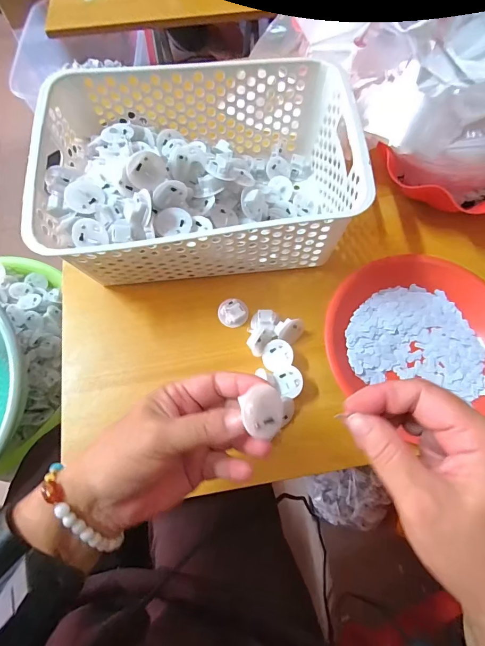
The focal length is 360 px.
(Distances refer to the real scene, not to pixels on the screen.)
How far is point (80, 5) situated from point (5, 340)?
2.426ft

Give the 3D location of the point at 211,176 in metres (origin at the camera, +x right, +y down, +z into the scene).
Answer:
(-0.031, -0.146, 0.363)

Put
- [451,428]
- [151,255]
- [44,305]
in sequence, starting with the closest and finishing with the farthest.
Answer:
[451,428]
[151,255]
[44,305]

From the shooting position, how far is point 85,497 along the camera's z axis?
218 mm

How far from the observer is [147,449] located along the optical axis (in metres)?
0.216

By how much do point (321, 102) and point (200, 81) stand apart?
0.136m

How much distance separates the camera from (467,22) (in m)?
0.421

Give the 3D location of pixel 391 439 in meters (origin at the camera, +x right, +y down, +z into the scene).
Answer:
(0.081, 0.063, 0.198)

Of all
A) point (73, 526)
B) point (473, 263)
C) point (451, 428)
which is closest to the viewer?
point (451, 428)

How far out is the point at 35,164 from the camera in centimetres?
32.9

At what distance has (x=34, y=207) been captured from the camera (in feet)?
1.053

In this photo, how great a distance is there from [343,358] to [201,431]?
197mm

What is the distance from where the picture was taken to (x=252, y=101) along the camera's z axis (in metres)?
0.414

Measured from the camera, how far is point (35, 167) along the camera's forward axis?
328 mm

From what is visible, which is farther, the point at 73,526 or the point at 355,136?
the point at 355,136

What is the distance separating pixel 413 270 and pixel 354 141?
0.151 metres

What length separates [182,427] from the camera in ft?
0.725

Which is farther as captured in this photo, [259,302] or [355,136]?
[259,302]

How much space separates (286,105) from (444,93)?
163 millimetres

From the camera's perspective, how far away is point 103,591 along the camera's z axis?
34.1 cm

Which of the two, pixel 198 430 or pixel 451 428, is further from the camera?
pixel 198 430

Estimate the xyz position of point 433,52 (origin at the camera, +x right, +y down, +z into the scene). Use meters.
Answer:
(0.198, -0.281, 0.378)

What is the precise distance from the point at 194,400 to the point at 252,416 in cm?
5.3
